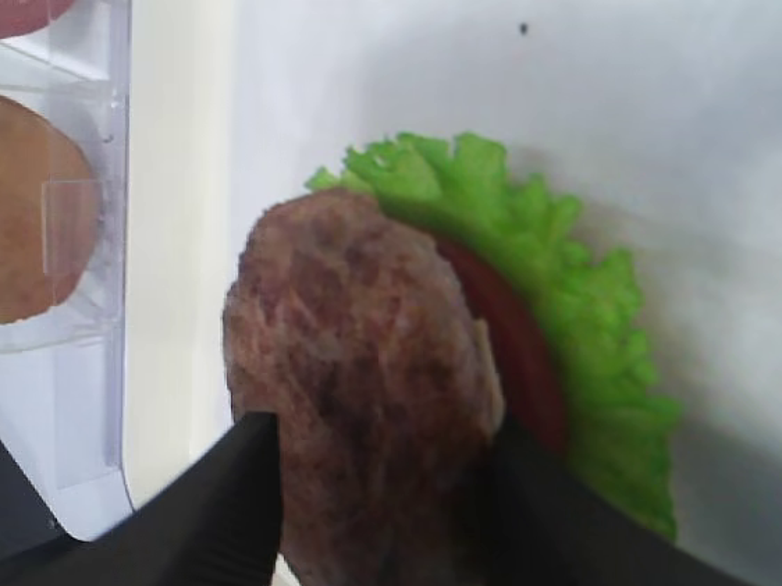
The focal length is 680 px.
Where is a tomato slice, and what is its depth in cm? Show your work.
Location: (525, 363)
Edges: (473, 254), (561, 454)
Apparent span = √((561 − 473)² + (454 − 254)²) = 219 px
Real span ≈ 4.1 cm
Depth = focal length × real span ÷ apparent span = 680 × 4.1 ÷ 219 = 12.7 cm
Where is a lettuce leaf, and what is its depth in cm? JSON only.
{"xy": [454, 189], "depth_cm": 13.5}
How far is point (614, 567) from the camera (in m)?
0.070
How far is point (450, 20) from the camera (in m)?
0.154
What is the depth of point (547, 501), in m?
0.086
